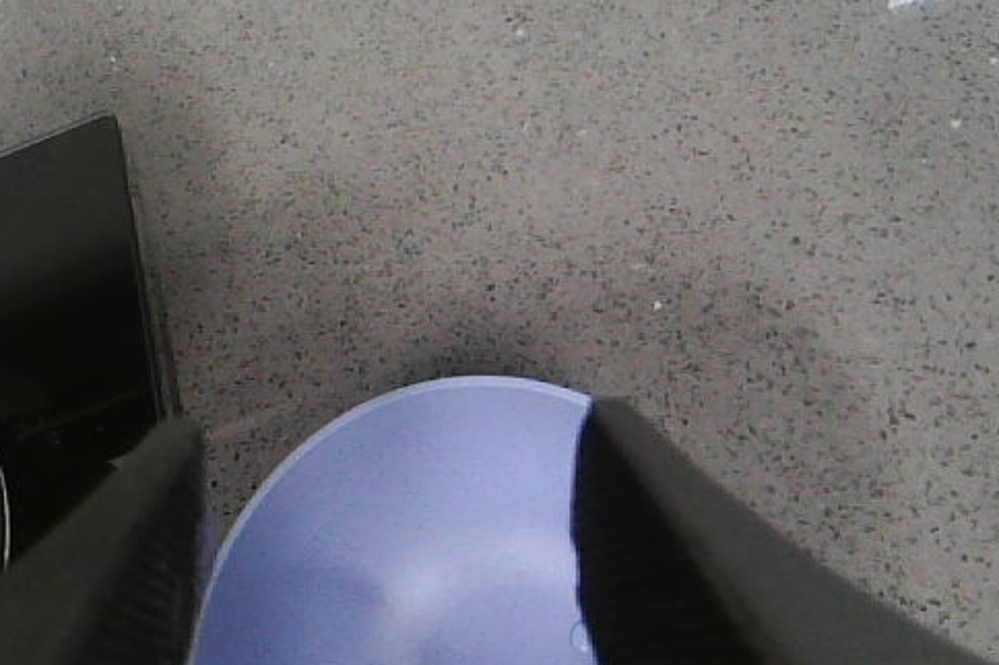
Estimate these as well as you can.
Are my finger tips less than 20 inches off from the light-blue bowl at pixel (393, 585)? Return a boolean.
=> true
